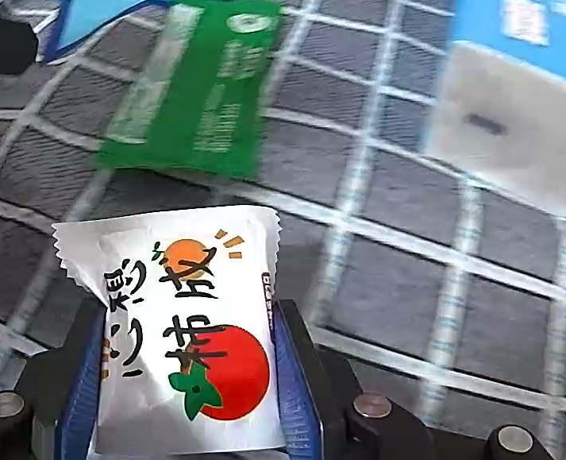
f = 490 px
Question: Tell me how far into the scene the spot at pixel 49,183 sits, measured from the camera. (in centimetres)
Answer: 16.2 cm

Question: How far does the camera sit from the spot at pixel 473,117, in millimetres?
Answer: 160 mm

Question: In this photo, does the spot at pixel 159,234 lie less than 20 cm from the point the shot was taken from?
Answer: Yes

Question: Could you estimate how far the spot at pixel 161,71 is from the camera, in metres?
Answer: 0.193 m

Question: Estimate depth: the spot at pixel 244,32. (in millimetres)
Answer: 214 mm

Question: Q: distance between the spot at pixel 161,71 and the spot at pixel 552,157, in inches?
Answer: 6.3 in

